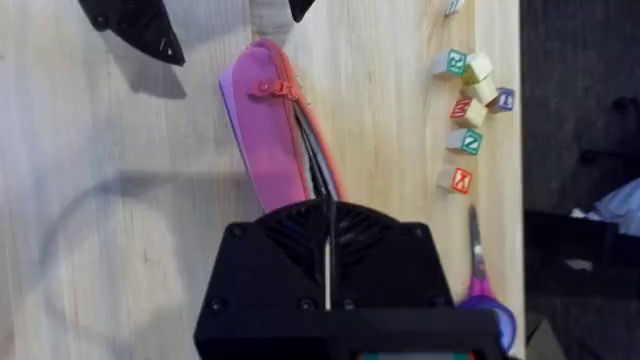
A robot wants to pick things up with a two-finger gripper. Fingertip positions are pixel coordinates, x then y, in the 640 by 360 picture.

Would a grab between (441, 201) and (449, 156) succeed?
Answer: Yes

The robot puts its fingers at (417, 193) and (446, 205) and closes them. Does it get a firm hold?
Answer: No

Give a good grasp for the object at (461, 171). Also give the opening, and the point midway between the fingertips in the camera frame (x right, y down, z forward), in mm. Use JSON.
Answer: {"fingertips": [[437, 152], [460, 203]], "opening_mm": 82, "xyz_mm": [172, 5, 506]}

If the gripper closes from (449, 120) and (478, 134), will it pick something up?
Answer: No

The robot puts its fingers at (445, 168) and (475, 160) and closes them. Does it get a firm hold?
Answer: No

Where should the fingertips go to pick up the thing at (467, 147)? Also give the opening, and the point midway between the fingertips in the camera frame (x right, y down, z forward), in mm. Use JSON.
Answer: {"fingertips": [[441, 141], [469, 158]], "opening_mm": 55, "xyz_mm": [183, -34, 508]}

